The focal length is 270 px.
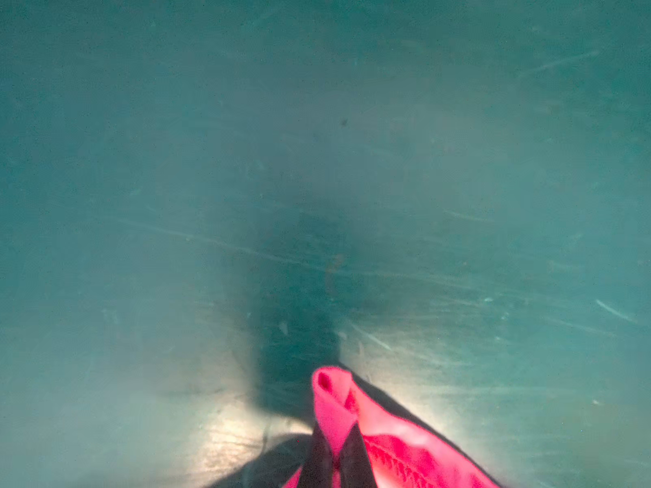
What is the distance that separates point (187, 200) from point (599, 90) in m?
0.128

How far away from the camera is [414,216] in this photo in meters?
0.086

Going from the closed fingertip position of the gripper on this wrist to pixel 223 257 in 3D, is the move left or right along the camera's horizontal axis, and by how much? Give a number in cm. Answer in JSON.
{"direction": "left", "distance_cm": 3.4}

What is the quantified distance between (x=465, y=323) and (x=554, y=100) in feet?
0.229

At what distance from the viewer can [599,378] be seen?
0.093 m

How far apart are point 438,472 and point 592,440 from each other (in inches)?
2.42

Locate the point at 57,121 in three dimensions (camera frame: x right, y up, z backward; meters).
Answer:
(-0.076, 0.032, -0.082)

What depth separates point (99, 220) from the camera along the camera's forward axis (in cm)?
8.5

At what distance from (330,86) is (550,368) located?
0.115m

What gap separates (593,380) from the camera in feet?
0.305

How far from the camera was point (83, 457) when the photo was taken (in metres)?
0.094

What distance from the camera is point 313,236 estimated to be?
0.086m

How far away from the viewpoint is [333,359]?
0.298 ft

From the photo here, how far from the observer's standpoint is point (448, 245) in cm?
8.7

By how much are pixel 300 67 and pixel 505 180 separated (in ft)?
0.229

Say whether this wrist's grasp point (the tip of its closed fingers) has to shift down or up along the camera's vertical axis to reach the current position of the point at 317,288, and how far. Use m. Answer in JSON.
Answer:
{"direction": "up", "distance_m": 0.042}

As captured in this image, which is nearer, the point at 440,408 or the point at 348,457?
the point at 348,457

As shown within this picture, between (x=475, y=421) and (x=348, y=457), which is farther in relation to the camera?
(x=475, y=421)

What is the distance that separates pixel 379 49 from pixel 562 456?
148 millimetres

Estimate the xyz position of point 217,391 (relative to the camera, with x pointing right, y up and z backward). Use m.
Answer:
(-0.036, -0.047, -0.092)

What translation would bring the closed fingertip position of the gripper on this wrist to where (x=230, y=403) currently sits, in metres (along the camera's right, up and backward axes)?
(-0.035, 0.004, -0.001)

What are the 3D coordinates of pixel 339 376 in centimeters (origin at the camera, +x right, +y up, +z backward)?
(0.5, -4.0, -8.7)

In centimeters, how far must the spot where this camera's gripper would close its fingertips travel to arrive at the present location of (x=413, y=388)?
3.0

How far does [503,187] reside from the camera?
0.279 ft
